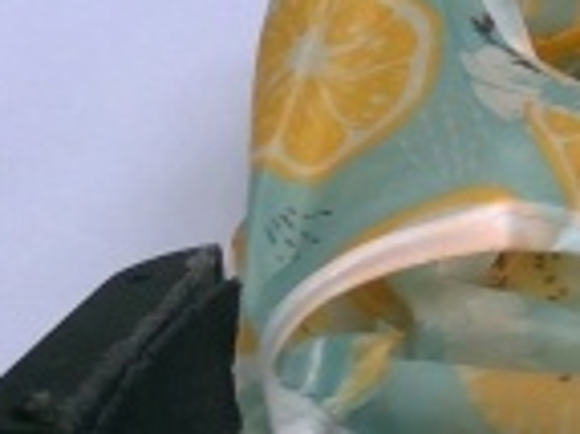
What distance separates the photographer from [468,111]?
146 mm

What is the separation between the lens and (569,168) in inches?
5.52

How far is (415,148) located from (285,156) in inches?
0.93

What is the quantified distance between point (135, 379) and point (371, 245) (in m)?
0.060

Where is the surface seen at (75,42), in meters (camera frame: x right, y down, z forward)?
(-0.068, -0.058, 0.315)

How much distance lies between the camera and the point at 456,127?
0.473 feet

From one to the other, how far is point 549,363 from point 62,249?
0.150 metres

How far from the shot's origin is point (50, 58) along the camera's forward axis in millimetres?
310

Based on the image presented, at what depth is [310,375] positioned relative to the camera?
0.128 metres

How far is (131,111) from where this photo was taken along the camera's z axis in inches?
11.19

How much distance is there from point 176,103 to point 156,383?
0.692 ft

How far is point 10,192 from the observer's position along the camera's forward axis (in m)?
0.266

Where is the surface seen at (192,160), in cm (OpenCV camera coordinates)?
(-2.6, -1.6, 26.4)

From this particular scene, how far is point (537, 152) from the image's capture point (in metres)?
0.140

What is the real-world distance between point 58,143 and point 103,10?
7.1 centimetres

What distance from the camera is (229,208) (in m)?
0.247

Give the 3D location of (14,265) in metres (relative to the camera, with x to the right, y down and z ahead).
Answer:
(-0.068, 0.013, 0.245)

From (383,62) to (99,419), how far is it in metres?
0.105
